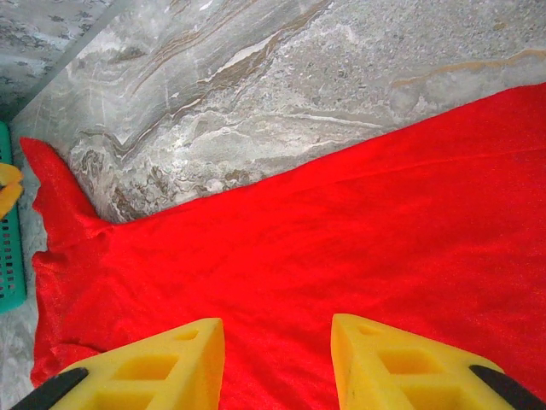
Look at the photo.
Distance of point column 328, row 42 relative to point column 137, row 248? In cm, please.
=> Approximately 23.2 cm.
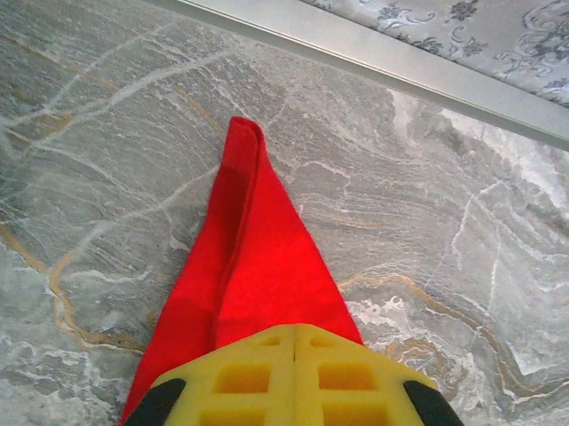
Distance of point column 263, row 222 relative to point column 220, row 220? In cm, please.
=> Approximately 1.7 cm.
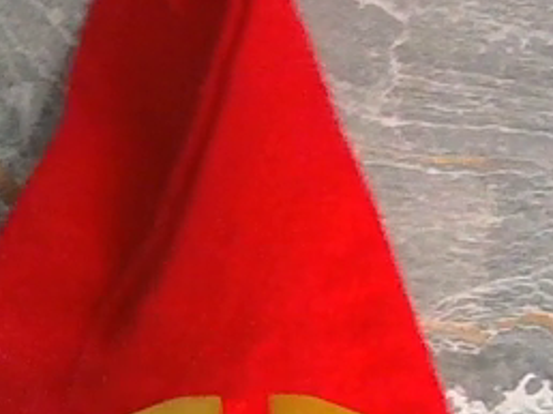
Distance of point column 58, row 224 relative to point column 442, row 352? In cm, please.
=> Approximately 6.0 cm.
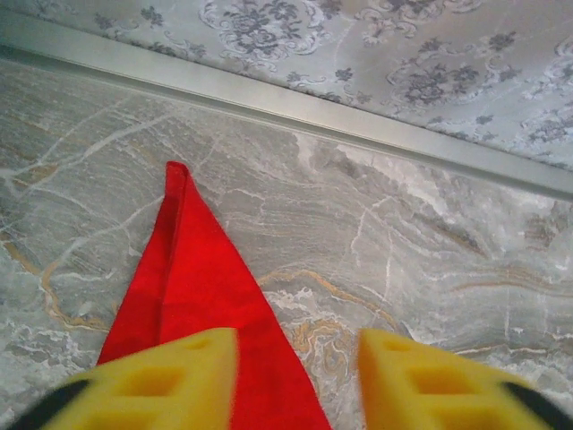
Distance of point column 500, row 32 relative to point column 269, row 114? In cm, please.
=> Approximately 13.2 cm.
